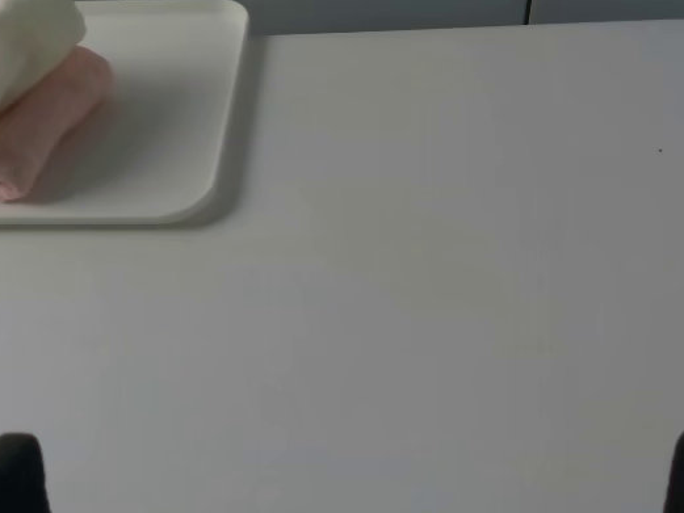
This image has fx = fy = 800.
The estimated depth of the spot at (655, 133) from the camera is 55.0 cm.
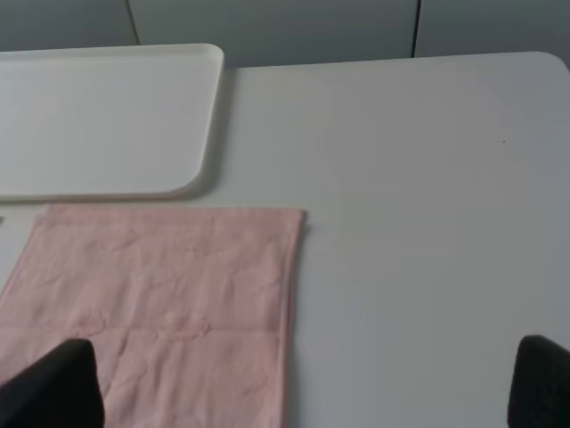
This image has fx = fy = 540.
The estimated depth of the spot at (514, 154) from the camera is 52.6 cm.
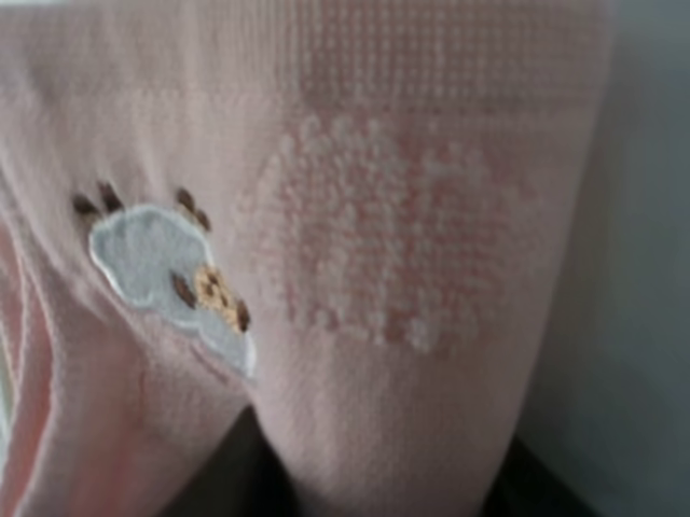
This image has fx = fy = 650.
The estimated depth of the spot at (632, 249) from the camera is 10.4 cm.
